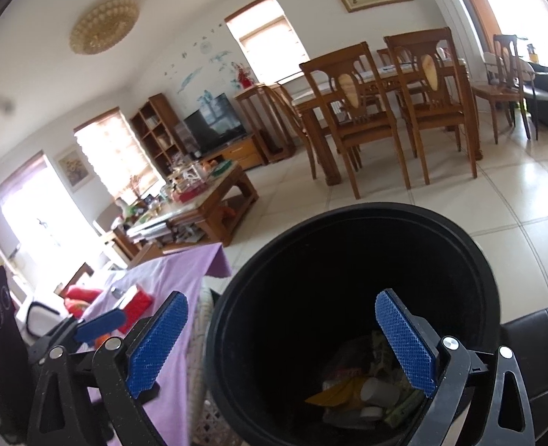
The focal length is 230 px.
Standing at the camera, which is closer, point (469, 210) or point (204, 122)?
point (469, 210)

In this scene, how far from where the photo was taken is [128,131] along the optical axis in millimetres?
3690

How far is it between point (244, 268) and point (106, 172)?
418.2cm

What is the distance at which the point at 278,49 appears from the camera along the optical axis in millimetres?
2768

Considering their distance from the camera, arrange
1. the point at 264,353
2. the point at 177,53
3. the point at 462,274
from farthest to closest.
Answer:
the point at 177,53 > the point at 264,353 > the point at 462,274

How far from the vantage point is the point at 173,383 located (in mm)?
184

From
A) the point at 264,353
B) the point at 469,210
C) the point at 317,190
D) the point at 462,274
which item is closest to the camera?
the point at 462,274

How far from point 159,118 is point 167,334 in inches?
178.52

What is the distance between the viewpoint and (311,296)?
333 millimetres

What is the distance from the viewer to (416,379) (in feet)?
0.20

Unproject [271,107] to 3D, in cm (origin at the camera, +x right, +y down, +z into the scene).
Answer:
(-3.7, -162.0, 302.8)

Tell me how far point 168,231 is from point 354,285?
2.04 metres

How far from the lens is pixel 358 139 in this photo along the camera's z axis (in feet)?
4.75

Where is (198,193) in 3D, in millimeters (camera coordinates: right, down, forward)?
(-663, -259, 1994)

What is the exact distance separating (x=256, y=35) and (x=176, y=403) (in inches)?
153.56

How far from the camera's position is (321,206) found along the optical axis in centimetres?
181.1

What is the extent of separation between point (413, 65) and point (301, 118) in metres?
0.98

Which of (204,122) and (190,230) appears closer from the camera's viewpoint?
(190,230)

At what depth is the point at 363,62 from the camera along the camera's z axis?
2350 millimetres

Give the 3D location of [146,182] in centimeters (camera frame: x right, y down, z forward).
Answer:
(-239.0, -76.5, 390.8)

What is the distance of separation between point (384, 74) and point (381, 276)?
150.8cm

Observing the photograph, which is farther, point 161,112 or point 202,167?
point 161,112

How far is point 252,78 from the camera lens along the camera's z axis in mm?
2912
